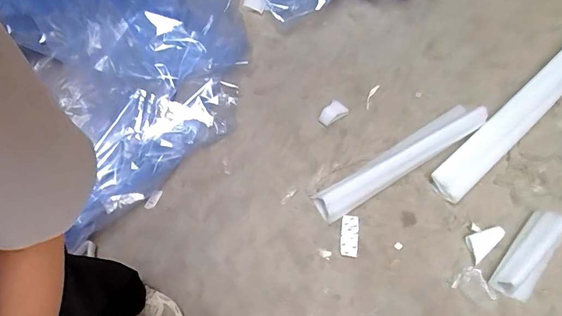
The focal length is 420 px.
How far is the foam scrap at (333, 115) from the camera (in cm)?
135.8
